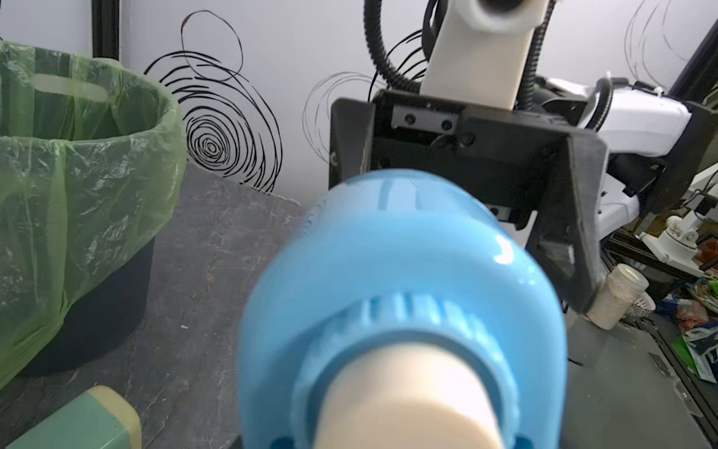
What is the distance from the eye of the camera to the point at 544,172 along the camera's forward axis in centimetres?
18.3

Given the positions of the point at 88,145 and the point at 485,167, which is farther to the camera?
the point at 88,145

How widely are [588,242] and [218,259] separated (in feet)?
1.787

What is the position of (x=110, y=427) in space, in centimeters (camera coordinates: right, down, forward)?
(-18.5, 14.3, 30.5)

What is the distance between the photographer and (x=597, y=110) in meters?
0.303

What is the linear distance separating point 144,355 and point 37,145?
255 mm

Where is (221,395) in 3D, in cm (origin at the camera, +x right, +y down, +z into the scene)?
(-14.8, 17.4, 42.8)

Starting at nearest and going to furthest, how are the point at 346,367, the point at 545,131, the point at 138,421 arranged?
1. the point at 346,367
2. the point at 545,131
3. the point at 138,421

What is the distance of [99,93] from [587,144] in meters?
0.464

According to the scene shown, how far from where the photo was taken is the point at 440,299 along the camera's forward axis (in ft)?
0.197

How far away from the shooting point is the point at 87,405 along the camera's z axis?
1.025 ft

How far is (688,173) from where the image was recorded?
376 millimetres

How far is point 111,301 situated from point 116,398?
10.5 centimetres

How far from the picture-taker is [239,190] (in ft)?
2.462

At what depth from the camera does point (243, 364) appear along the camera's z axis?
66 mm

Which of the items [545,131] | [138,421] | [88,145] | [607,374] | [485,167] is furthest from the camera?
[607,374]

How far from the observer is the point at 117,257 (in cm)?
32.8

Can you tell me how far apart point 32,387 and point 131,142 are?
0.256 meters

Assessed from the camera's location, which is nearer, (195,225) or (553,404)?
(553,404)

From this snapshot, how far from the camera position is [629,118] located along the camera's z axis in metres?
0.327

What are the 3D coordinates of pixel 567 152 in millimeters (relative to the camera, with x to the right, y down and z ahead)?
(99, -32, 164)

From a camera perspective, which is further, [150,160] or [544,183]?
[150,160]

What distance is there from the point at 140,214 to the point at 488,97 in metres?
0.302
